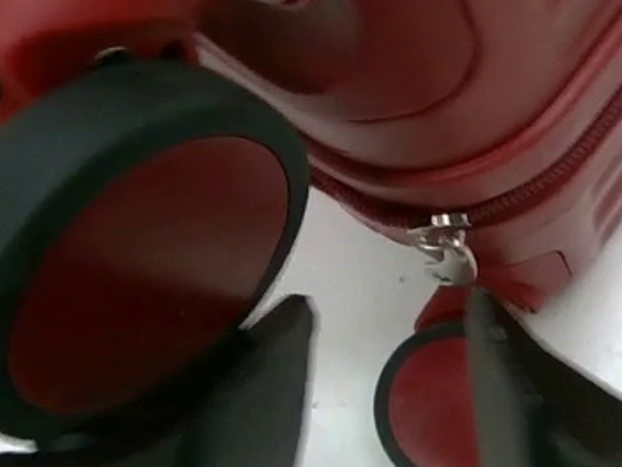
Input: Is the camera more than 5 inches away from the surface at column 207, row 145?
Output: No.
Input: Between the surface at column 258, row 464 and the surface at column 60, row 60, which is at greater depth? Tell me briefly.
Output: The surface at column 258, row 464 is deeper.
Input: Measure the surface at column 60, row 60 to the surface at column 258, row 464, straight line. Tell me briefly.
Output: Estimated: 2.2 inches.
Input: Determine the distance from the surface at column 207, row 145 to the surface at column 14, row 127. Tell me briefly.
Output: Just about 0.8 inches.
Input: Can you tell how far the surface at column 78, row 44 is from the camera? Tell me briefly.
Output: Looks like 3.0 inches.
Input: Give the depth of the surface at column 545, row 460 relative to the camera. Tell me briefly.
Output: Approximately 2.5 inches.
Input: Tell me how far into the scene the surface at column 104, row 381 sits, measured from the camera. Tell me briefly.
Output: It's about 3.7 inches away.
